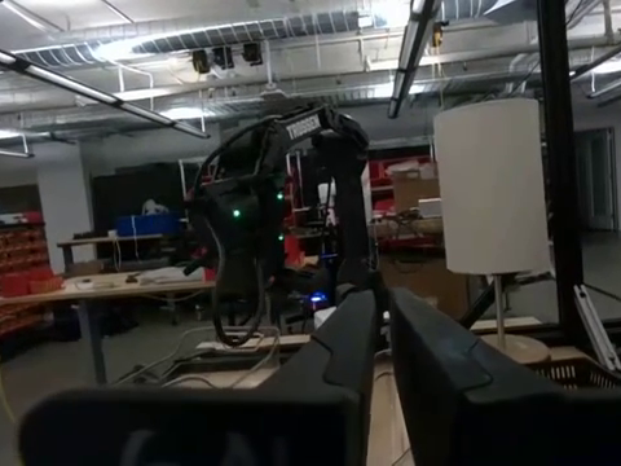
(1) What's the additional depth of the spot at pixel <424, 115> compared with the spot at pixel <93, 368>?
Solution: About 1.65 meters further away.
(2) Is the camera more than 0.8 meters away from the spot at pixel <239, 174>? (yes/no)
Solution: No.
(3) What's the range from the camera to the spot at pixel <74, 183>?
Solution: It's roughly 4.89 meters from the lens.
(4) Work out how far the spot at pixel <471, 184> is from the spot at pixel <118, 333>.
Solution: Just about 3.71 meters.
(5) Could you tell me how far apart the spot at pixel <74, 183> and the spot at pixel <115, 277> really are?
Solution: Roughly 2.81 meters.
